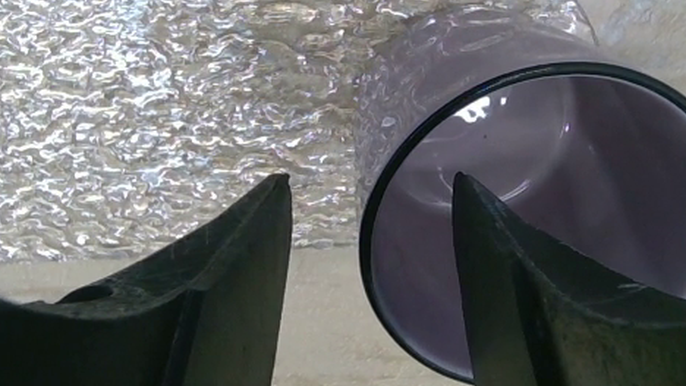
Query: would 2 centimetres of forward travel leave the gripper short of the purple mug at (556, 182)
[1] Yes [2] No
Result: 1
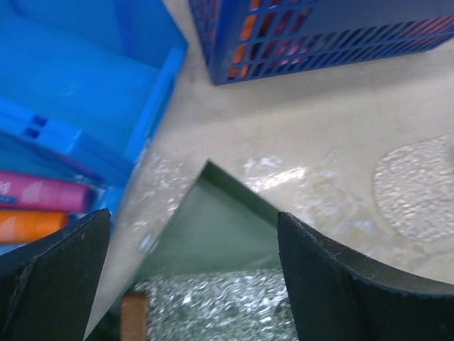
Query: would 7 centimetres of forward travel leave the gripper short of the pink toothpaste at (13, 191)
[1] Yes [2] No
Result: 1
